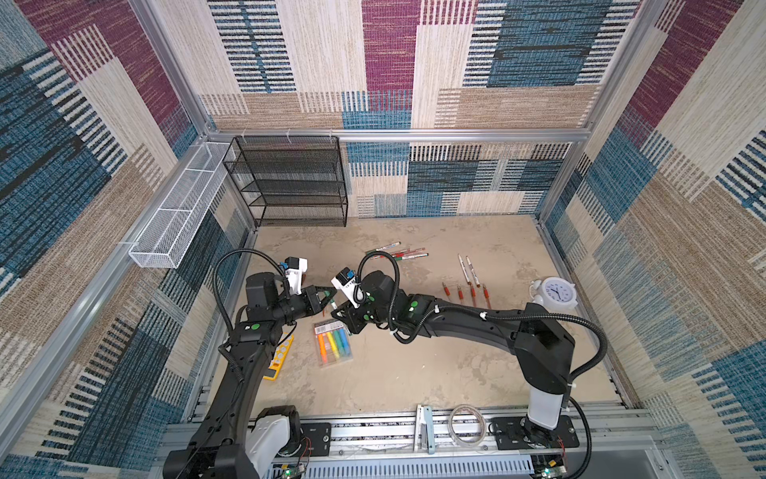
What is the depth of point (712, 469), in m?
0.635
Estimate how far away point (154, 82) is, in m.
0.755
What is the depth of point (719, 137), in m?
0.590
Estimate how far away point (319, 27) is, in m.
0.739
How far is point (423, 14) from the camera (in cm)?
72.2
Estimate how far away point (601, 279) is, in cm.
93.8
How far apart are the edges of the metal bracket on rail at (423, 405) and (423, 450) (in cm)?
9.7
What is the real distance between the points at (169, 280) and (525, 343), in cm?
85.1
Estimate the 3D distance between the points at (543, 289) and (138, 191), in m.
1.145
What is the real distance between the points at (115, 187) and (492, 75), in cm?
95.6
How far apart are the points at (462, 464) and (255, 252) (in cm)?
69.1
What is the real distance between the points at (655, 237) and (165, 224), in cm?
119.9
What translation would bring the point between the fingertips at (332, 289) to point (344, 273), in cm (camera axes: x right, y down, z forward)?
4.4, -4.9, -9.0
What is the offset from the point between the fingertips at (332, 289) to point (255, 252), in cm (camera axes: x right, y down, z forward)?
-15.3, -9.8, -11.5
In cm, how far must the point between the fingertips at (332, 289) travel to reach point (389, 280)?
22.1
